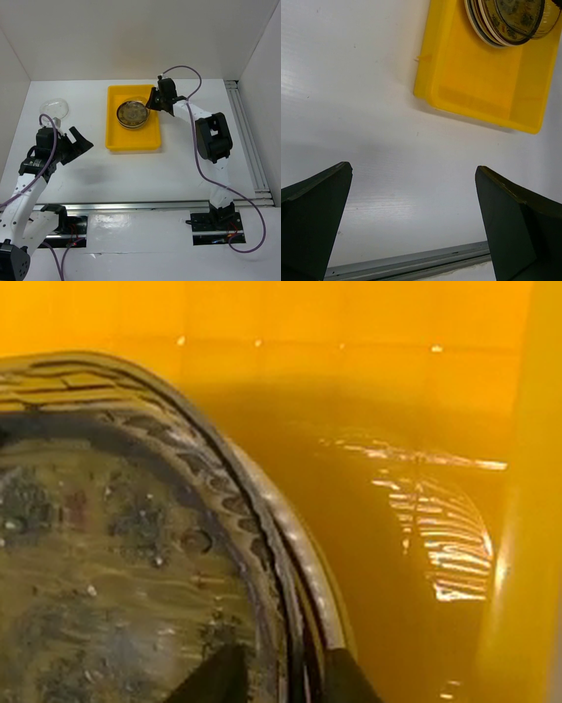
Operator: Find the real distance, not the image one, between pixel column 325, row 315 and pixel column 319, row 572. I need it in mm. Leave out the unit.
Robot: 76
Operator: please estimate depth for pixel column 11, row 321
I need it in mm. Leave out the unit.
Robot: 264
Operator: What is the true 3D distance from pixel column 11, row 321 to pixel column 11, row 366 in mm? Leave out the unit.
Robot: 87
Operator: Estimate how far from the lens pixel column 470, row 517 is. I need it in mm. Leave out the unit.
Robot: 188
